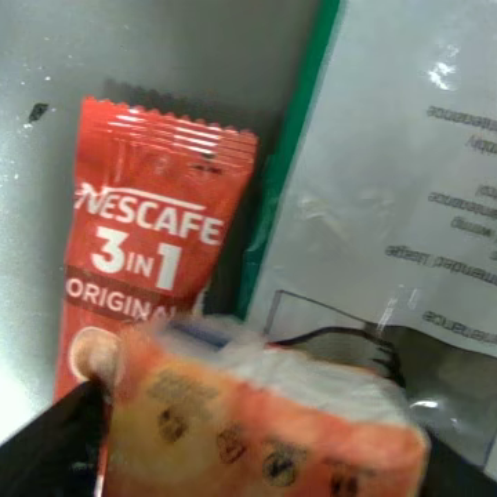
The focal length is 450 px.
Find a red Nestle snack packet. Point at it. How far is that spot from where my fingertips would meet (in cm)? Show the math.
Where the fingertips would meet: pixel (216, 408), depth: about 9.5 cm
Red Nestle snack packet: pixel (164, 164), depth: about 8.6 cm
Ahead = object depth - fingertip depth = 8.6 - 9.5 = -0.9 cm
Right of the fingertips: about -1.0 cm
Down from the fingertips: about -5.0 cm
Straight-line distance = sqrt(ahead^2 + right^2 + down^2) = sqrt((-0.9)^2 + (-1.0)^2 + (-5.0)^2) = 5.2 cm
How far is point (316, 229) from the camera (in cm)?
9.0
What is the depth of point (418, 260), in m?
0.088
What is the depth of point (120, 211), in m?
0.087
